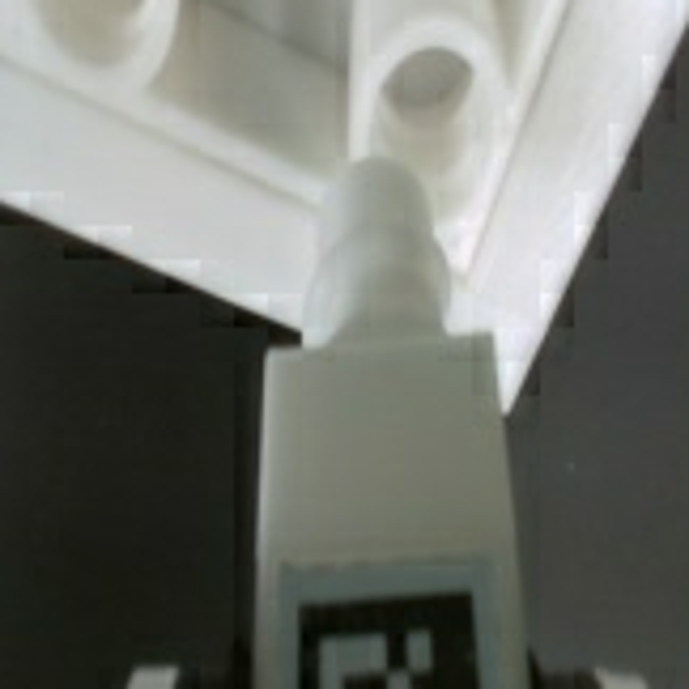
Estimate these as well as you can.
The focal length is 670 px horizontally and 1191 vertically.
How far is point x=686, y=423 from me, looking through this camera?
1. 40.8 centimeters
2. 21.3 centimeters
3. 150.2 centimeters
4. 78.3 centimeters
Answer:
2
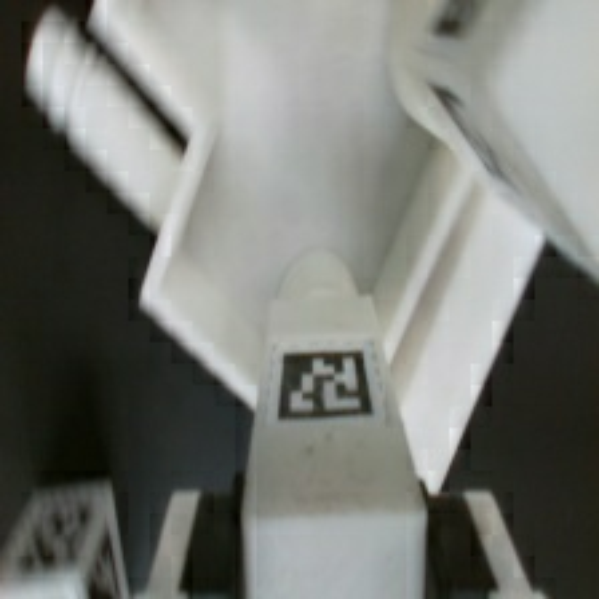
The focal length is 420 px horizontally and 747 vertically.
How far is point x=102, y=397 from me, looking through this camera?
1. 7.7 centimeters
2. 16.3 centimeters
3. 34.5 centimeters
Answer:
2
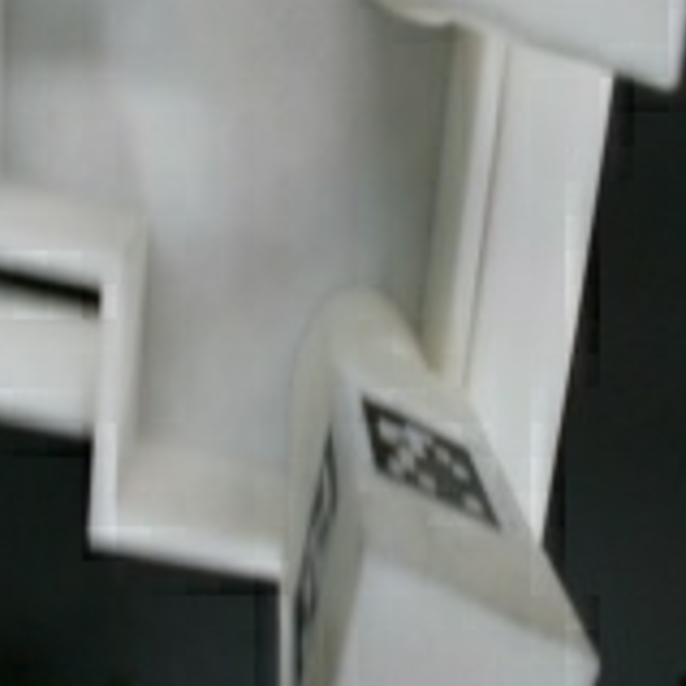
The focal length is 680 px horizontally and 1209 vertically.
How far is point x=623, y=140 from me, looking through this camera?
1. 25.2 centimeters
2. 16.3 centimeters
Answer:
2
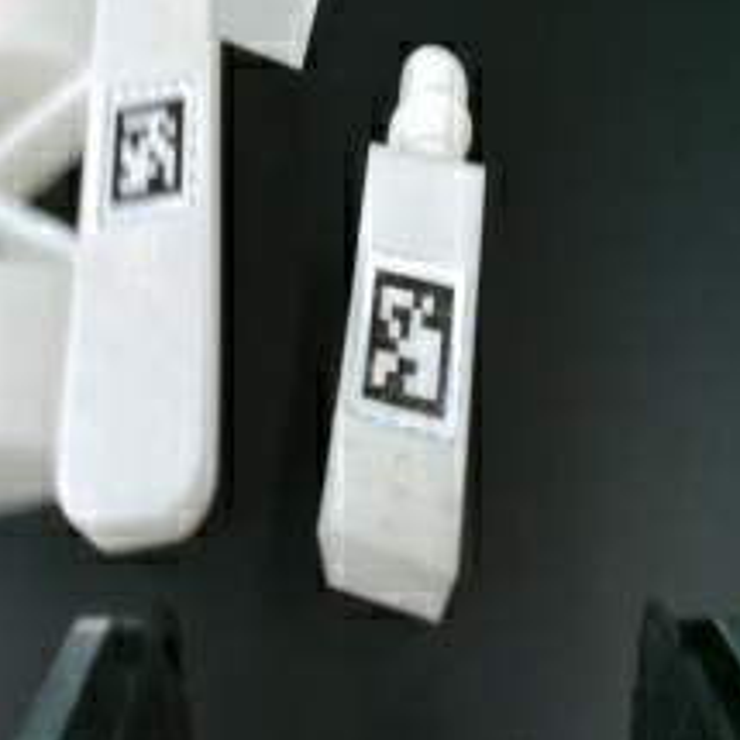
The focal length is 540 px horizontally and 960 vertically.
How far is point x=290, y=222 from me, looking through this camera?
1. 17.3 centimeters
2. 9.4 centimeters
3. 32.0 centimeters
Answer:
1
